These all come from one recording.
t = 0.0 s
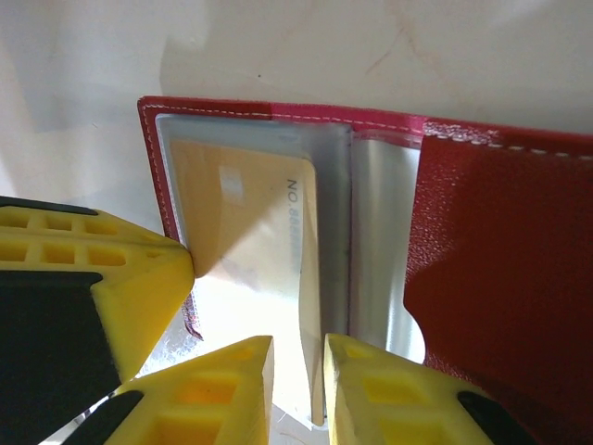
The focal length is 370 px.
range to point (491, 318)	2.8 inches
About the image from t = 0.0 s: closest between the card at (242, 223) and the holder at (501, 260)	the holder
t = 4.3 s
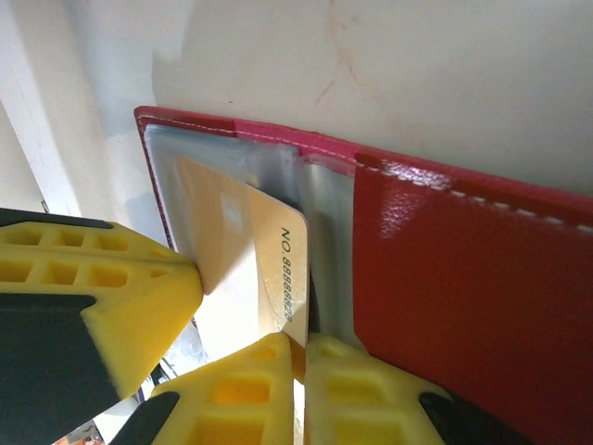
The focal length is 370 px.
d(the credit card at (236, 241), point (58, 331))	1.9 inches
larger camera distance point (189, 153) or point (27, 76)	point (27, 76)
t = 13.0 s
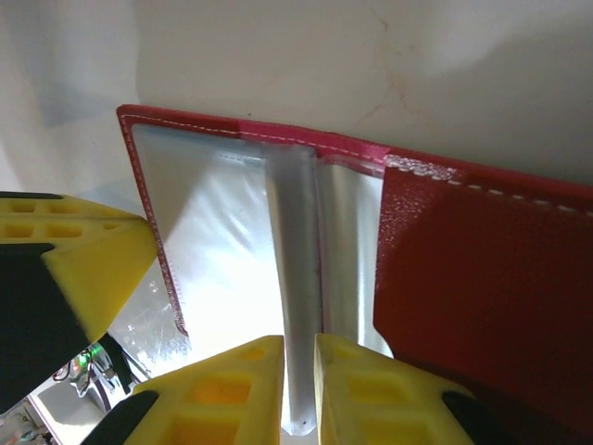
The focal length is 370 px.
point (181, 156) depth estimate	3.9 inches
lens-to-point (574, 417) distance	2.4 inches
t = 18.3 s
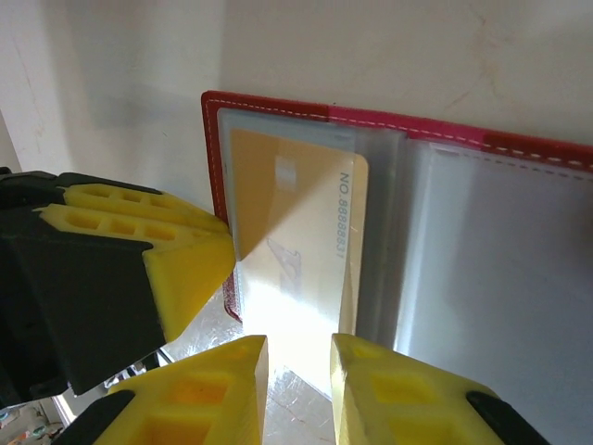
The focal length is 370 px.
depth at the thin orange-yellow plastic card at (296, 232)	4.4 inches
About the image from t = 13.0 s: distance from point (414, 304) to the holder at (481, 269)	0.6 inches
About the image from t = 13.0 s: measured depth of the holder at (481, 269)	2.4 inches
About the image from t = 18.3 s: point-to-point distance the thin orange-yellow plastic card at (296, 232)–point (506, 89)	2.6 inches
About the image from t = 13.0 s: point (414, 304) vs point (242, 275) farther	point (242, 275)
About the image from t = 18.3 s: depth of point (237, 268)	5.9 inches
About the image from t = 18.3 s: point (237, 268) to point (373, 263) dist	2.7 inches
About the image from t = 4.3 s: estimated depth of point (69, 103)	8.7 inches
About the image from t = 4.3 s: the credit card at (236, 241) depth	3.8 inches
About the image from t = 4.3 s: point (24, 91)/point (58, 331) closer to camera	point (58, 331)
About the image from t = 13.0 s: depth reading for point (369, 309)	3.3 inches
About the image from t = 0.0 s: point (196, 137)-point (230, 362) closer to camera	point (230, 362)
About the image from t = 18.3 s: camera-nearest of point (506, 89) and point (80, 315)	point (506, 89)
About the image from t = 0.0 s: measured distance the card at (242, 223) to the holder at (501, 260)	2.5 inches
